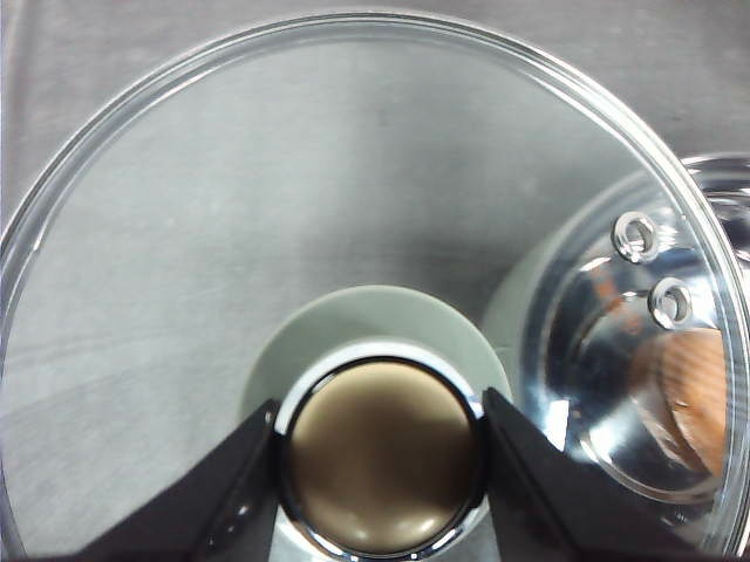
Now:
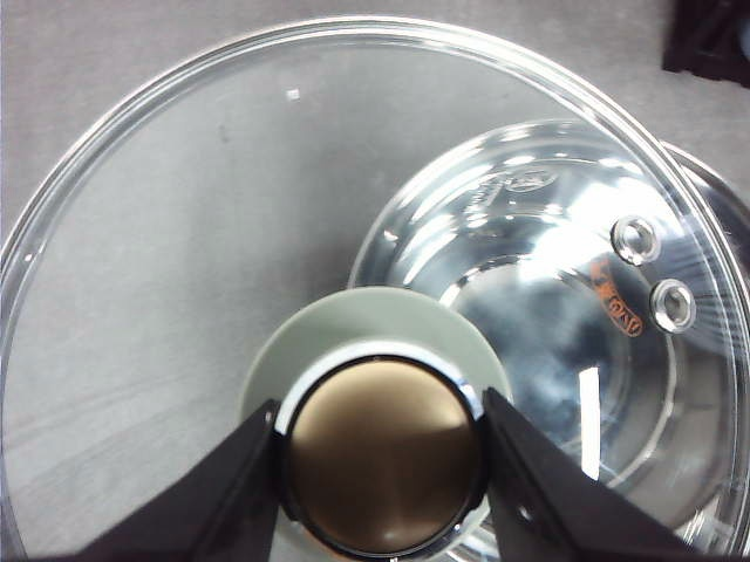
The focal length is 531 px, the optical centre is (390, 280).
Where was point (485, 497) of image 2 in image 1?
on the gripper
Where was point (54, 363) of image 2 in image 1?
[198, 307]
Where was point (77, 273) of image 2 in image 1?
[231, 227]
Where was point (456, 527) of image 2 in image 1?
moved
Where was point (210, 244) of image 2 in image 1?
[357, 221]
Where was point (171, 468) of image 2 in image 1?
hidden
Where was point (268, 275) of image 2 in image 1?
[408, 261]
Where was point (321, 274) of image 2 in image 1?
[459, 269]
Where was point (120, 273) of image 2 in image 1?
[269, 234]
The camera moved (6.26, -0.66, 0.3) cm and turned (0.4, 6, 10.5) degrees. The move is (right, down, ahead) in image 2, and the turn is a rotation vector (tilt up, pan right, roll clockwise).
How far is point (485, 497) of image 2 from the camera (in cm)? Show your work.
In image 1: it moves with the camera, so can't triangulate
Depth by eye: about 10.5 cm
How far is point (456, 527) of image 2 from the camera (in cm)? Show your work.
In image 1: it moved, so can't triangulate
Depth by eye: about 10.5 cm
